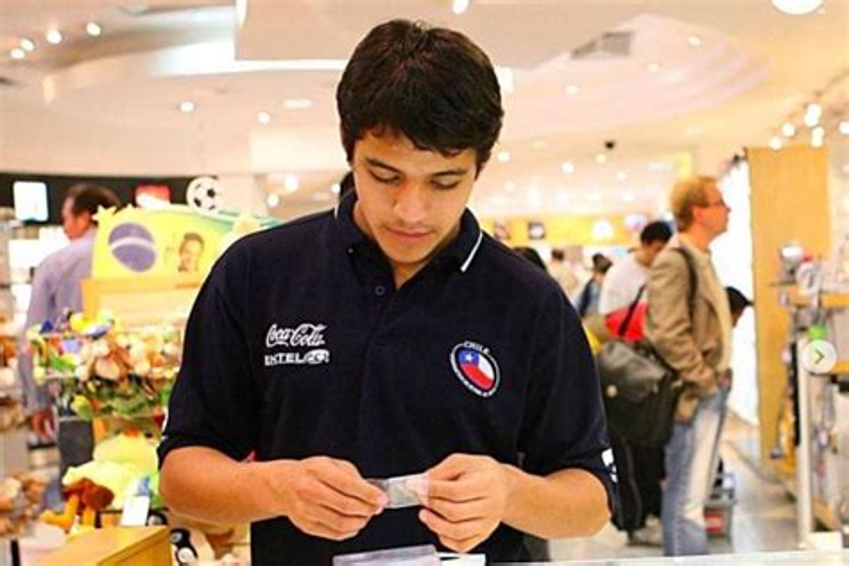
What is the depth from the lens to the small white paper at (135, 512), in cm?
191.8
